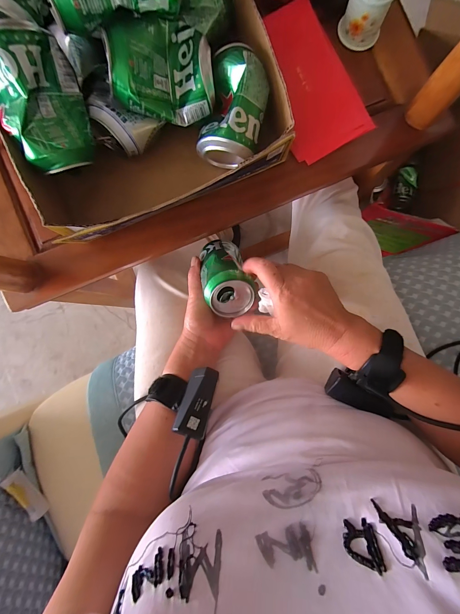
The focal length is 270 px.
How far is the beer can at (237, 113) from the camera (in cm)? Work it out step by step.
Edges: (245, 44), (222, 168)
True size ≈ 13.4 cm
Apparent size = sqrt((245 - 222)^2 + (168 - 44)^2) = 126 px
Depth = focal length * true size / apparent size = 270 * 13.4 / 126 = 28.7 cm
